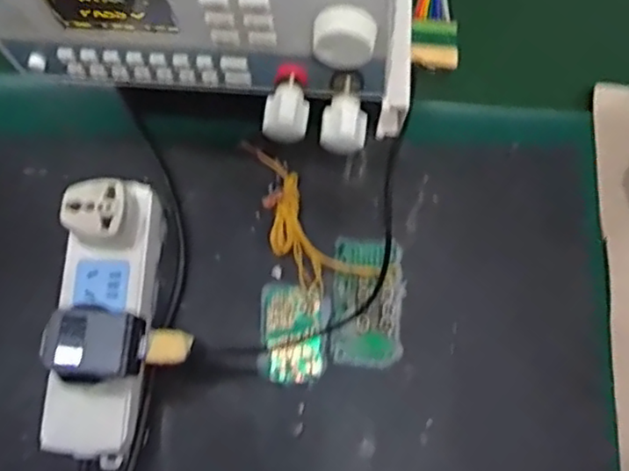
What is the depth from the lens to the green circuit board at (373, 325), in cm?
43.8
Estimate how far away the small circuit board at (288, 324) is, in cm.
43.5
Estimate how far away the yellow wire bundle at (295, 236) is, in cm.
45.4
